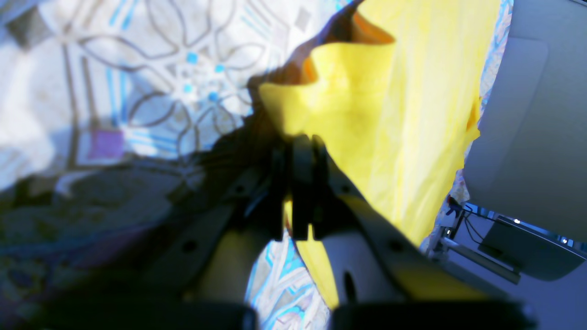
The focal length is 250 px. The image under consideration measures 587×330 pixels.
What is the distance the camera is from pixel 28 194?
62 mm

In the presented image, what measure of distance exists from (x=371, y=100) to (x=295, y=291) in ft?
0.463

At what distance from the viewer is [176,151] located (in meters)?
0.087

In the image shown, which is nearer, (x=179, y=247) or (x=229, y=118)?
(x=179, y=247)

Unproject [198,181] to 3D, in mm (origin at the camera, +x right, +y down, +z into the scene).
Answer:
(-39, 6, 97)

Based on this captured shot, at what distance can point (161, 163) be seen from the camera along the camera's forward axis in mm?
85

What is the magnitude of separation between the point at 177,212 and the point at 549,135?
0.938 m

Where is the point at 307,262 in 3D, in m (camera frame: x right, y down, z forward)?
(0.006, 0.068, 0.178)

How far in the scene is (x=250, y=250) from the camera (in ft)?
0.296

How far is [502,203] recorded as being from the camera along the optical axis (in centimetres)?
88.6

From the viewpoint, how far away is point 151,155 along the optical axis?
8.1 cm

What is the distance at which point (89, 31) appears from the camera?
60 mm

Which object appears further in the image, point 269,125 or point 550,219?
point 550,219

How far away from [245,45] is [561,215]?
3.626 feet

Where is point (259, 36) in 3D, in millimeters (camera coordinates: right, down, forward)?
(-15, -51, 96)

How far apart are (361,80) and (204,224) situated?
11.2 cm

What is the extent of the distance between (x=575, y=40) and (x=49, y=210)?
891mm

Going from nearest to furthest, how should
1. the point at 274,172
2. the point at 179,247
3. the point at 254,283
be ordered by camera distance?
the point at 179,247 < the point at 274,172 < the point at 254,283

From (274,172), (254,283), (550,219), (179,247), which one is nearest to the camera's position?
(179,247)

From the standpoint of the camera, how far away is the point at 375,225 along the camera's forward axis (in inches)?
2.75

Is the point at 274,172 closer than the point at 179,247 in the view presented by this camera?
No

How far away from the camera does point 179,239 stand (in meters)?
0.066

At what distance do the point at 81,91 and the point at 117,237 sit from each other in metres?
0.046
